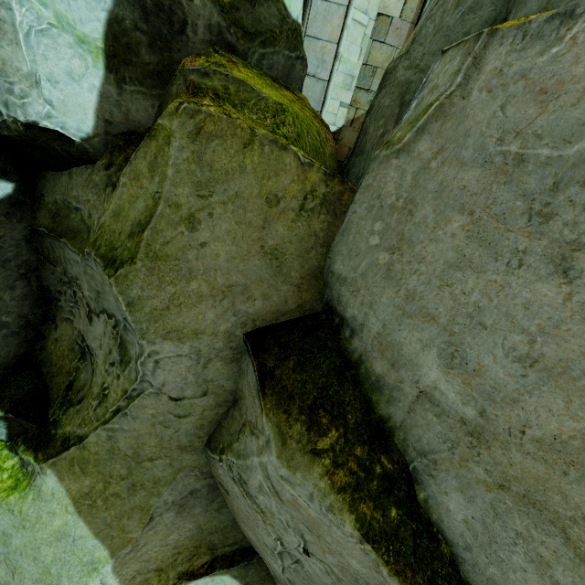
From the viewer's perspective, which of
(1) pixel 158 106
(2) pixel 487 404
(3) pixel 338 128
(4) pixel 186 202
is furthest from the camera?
(3) pixel 338 128

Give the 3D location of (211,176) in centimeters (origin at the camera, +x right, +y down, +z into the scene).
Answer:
(-61, -87, 220)

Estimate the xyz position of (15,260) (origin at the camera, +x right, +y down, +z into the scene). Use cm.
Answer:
(-279, -32, 295)

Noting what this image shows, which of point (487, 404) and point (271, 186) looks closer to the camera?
point (487, 404)

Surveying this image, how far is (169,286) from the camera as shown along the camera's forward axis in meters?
2.25

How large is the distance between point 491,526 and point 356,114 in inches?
308

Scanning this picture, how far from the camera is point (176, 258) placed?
7.31 ft

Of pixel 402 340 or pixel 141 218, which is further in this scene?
pixel 141 218

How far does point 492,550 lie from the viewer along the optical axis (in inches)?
59.4

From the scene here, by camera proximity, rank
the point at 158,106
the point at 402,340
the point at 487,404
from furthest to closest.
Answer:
1. the point at 158,106
2. the point at 402,340
3. the point at 487,404

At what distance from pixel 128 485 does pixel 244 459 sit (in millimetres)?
1397

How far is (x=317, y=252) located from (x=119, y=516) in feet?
10.2

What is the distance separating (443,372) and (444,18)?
276cm

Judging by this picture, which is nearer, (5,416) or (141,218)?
(141,218)

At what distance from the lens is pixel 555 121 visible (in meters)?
1.17

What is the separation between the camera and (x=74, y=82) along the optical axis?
210cm

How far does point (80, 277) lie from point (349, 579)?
3.34 meters

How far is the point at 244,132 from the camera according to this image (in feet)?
7.29

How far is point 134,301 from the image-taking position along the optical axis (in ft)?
7.27

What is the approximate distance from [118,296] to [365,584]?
2.54m

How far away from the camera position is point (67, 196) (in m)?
2.71

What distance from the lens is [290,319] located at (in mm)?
2504

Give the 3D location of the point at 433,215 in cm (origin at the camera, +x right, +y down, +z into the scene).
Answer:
(80, -44, 166)
